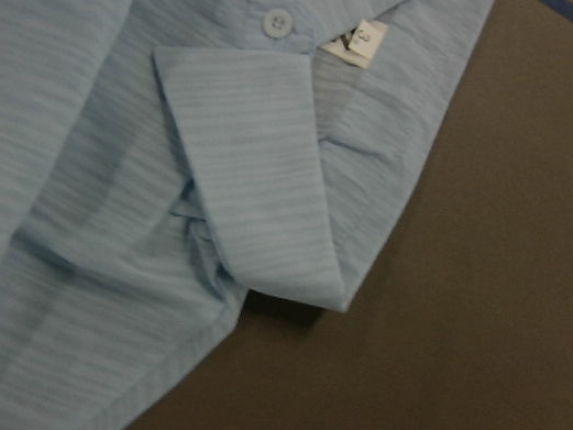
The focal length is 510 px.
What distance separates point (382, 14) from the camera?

Around 222 millimeters.

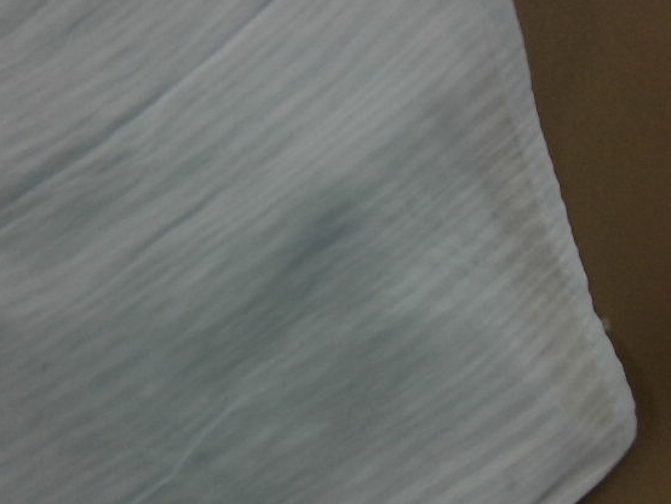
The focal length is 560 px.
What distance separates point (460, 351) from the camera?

Around 142 millimeters.

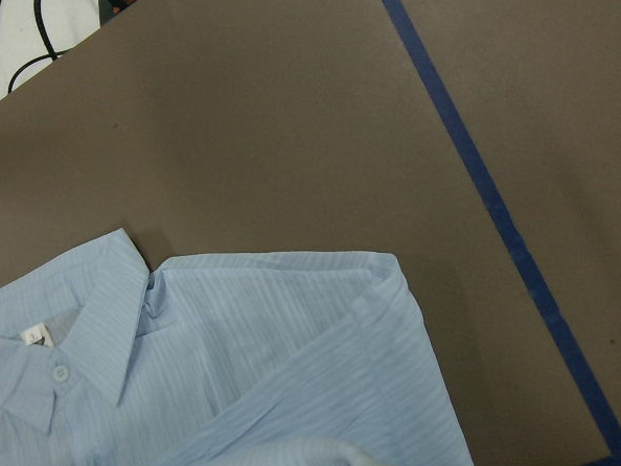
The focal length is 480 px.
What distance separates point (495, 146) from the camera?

Around 279 millimeters.

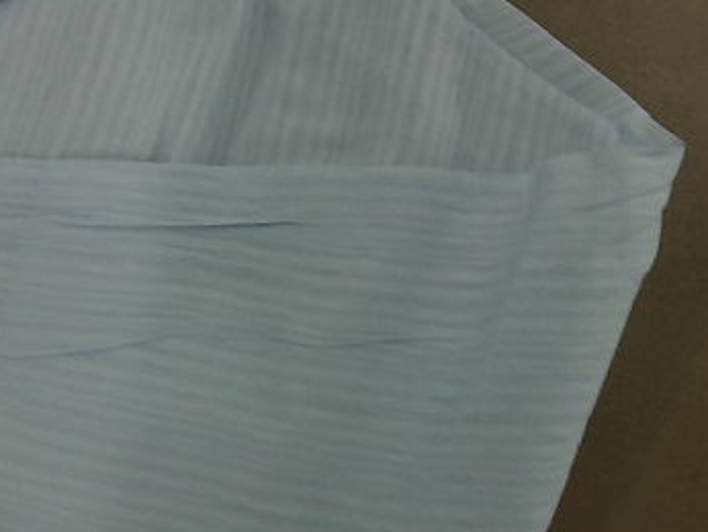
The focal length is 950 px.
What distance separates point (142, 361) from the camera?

Around 285 millimeters.

